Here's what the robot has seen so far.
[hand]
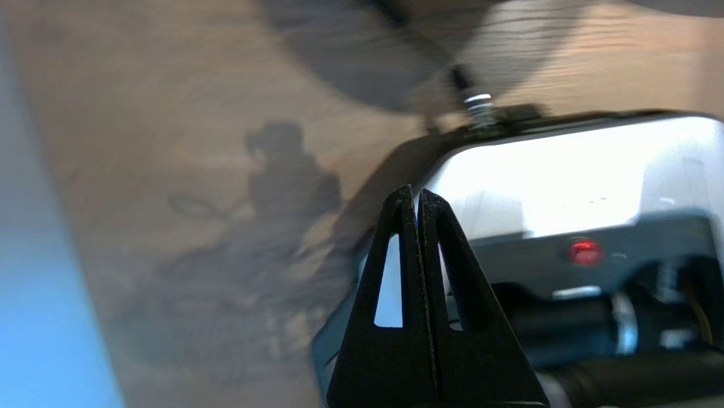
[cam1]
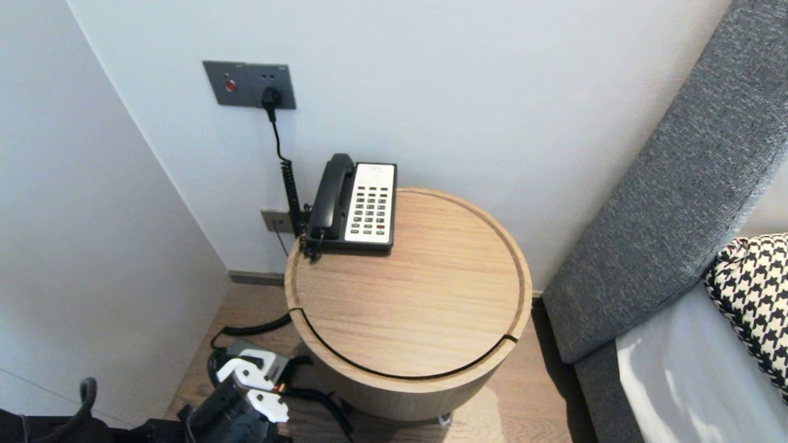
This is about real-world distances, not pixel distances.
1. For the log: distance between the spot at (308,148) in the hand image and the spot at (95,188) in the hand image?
around 32.1 centimetres
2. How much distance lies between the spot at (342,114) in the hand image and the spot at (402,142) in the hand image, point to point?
around 9.4 centimetres
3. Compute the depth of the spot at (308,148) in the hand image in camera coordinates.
around 59.5 centimetres
